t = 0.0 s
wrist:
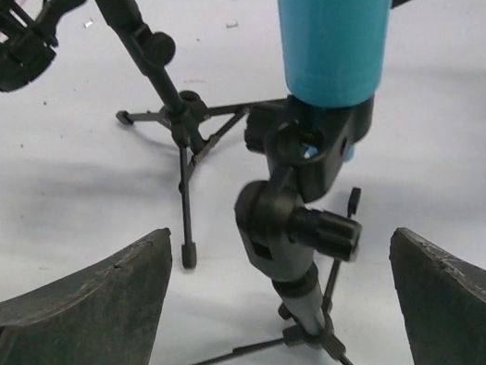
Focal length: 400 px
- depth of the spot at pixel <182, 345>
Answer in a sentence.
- Relative to the camera, the spot at pixel <182, 345> sits at a depth of 31.2 centimeters.
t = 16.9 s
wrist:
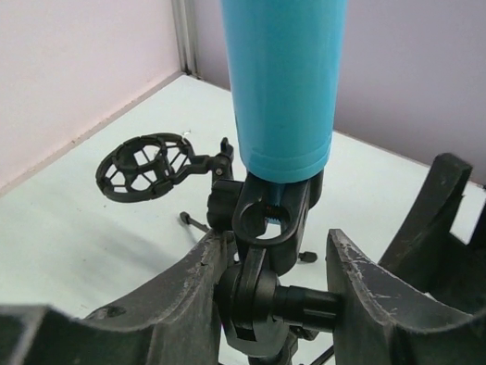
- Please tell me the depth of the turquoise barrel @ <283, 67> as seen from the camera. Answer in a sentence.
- The camera sees the turquoise barrel @ <283, 67> at a depth of 10.1 centimeters.
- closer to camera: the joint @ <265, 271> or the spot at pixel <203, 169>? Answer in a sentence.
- Between the joint @ <265, 271> and the spot at pixel <203, 169>, the lens is nearest to the joint @ <265, 271>.
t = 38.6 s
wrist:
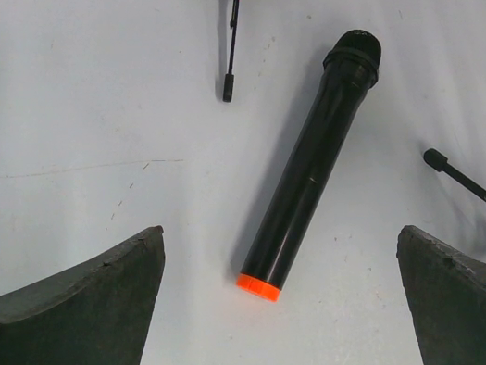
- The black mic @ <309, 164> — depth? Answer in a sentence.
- The depth of the black mic @ <309, 164> is 30.5 centimeters.
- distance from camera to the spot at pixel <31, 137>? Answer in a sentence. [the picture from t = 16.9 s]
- The distance from the camera to the spot at pixel <31, 137> is 66.1 centimeters.
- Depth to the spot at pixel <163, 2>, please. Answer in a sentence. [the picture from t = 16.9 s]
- The depth of the spot at pixel <163, 2> is 78.3 centimeters.
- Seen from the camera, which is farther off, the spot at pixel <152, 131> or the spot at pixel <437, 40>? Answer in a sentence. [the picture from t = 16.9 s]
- Given the spot at pixel <152, 131> and the spot at pixel <437, 40>, the farther one from the lens is the spot at pixel <152, 131>.
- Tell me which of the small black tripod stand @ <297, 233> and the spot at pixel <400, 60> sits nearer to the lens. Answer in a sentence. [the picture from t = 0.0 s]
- For the small black tripod stand @ <297, 233> versus the spot at pixel <400, 60>, closer to the camera is the small black tripod stand @ <297, 233>.
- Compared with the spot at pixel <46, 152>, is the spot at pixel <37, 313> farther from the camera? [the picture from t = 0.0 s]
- Nope.
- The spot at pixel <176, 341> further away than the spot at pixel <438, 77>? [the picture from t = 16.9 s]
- Nope.
